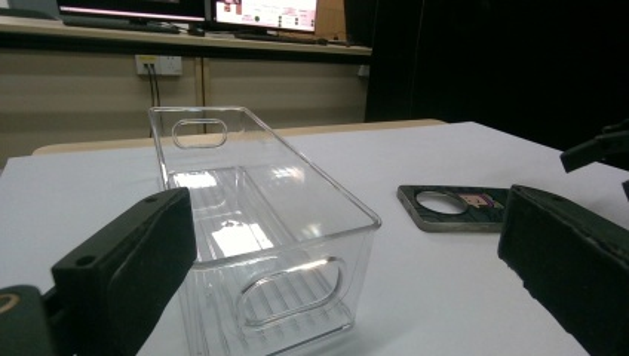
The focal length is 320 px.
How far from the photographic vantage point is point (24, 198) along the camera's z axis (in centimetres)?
29.3

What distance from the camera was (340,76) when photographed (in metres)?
1.893

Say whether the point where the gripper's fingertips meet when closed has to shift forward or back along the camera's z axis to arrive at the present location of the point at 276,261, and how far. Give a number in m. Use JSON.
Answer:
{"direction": "forward", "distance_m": 0.034}

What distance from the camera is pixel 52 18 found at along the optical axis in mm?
1648

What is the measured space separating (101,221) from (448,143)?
518mm

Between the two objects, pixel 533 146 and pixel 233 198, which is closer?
pixel 233 198

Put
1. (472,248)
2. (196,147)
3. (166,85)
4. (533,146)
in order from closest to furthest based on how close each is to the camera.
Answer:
1. (472,248)
2. (196,147)
3. (533,146)
4. (166,85)

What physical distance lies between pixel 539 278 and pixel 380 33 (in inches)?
61.40

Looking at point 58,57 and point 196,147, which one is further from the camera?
point 58,57

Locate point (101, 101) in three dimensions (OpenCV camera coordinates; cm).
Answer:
(-84.5, -30.3, 126.6)

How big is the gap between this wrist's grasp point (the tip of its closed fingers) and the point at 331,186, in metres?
0.097

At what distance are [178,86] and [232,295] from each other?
1.453 metres

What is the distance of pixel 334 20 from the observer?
2.275 m

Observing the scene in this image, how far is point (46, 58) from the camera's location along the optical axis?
1.131 m

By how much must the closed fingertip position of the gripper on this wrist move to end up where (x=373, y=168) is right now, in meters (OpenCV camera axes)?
(0.068, -0.020, 0.315)

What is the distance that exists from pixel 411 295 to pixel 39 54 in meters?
1.456

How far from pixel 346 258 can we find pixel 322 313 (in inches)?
1.63

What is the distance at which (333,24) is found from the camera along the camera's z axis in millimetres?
2282

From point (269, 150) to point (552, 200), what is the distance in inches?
9.81

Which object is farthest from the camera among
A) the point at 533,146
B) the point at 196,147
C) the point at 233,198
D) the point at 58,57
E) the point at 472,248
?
the point at 58,57

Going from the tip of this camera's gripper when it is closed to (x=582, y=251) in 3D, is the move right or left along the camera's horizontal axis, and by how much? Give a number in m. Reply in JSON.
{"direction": "right", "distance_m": 0.045}

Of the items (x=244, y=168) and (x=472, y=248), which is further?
(x=244, y=168)

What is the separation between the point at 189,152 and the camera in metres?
0.362

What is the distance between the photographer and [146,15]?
5.033 ft

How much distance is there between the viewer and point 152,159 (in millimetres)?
392

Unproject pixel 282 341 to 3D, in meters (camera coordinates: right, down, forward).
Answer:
(-0.018, 0.091, 0.178)

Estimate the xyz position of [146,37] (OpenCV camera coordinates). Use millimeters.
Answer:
(-582, -484, 1102)
